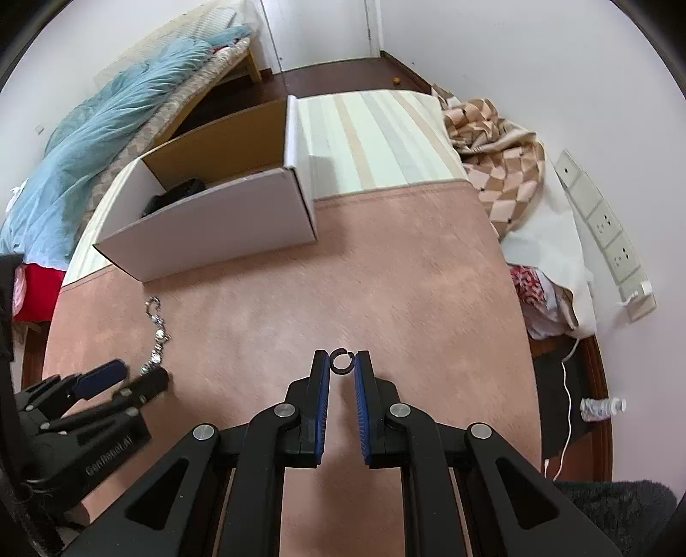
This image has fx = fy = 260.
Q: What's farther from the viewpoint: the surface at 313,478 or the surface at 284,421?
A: The surface at 313,478, it's more distant.
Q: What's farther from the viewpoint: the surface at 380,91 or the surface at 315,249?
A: The surface at 380,91, it's more distant.
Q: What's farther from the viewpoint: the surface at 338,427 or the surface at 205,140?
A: The surface at 205,140, it's more distant.
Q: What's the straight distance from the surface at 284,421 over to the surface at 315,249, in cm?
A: Somewhere around 13.7 cm.
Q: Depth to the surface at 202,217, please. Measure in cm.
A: The depth is 14.9 cm.
